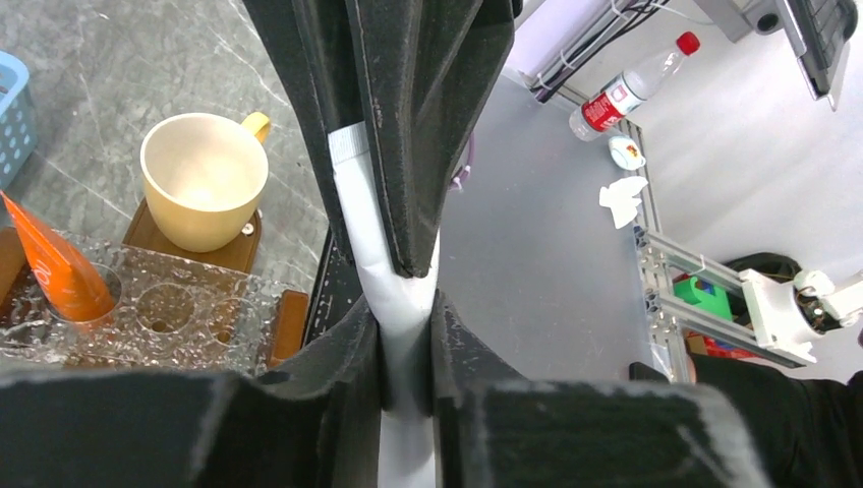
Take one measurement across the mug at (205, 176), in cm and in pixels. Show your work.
True span ~ 10.9 cm
Endpoints: (205, 113), (207, 251)
Span in the image = sqrt((207 - 205)**2 + (251 - 113)**2) = 138 px
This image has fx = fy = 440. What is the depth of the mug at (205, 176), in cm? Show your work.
Distance = focal length * true span / span in the image = 440 * 10.9 / 138 = 34.8 cm
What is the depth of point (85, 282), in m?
0.240
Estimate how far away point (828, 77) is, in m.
0.464
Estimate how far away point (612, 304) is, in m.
0.658
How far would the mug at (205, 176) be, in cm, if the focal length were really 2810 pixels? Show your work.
Distance = focal length * true span / span in the image = 2810 * 10.9 / 138 = 221.9 cm
